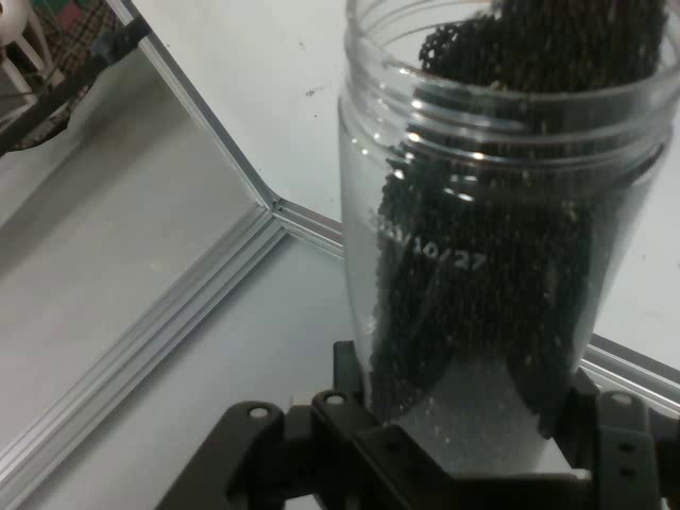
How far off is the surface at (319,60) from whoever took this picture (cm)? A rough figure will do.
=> 51 cm
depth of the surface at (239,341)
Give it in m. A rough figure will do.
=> 1.03 m
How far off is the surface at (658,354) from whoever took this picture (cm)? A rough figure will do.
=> 48 cm
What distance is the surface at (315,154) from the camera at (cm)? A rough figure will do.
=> 67 cm
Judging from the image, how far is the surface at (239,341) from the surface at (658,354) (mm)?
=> 675 mm
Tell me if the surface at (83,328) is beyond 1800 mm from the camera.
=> no
